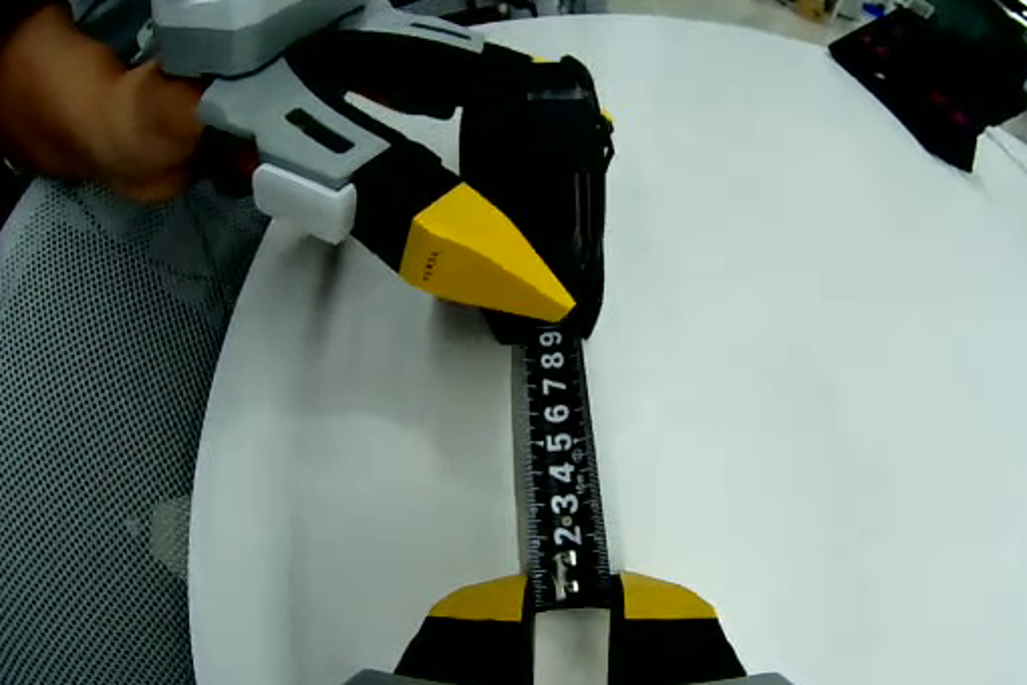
Query: Please report the distance between the lens and the tape measure seen at (x=560, y=506). A rough figure will do. Spell it out.
Result: One hundred twelve millimetres
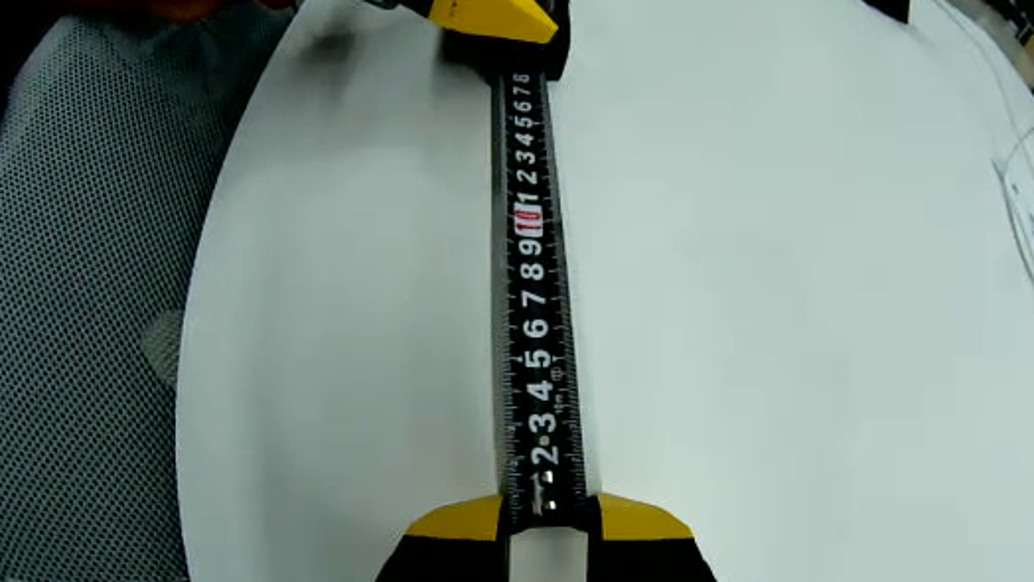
Query: Please report the distance between the lens and the tape measure seen at (x=541, y=438). A rough figure will do. Spell it out.
Result: One hundred ten millimetres
